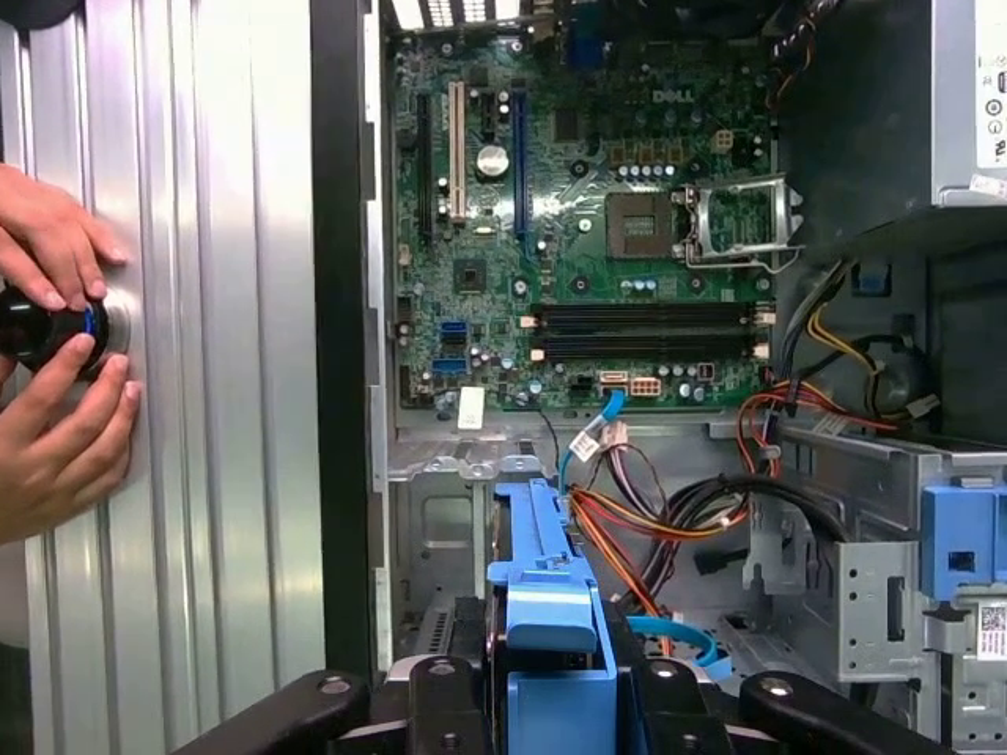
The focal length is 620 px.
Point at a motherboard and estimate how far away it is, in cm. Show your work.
Position in the image: (560, 228)
Opposite edges: (583, 43), (583, 405)
Apparent size = 405 - 43 = 362 px
Actual size ~ 23.0 cm
Distance = focal length * actual size / apparent size = 620 * 23.0 / 362 = 39.4 cm
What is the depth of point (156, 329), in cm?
42.6
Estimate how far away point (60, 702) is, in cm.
43.4
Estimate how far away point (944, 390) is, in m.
0.393
